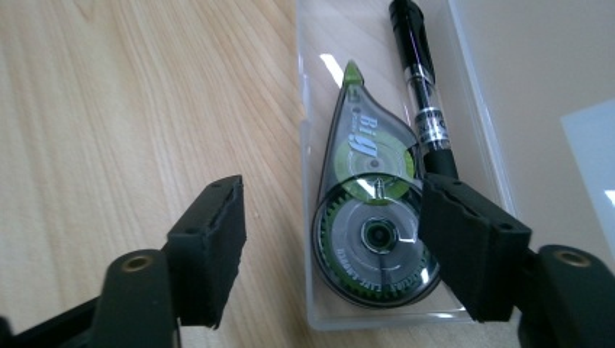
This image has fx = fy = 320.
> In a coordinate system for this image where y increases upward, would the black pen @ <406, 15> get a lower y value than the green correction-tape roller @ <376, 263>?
No.
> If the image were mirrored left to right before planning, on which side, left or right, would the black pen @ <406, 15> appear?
Left.
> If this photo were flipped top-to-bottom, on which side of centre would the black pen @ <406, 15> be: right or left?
Right.
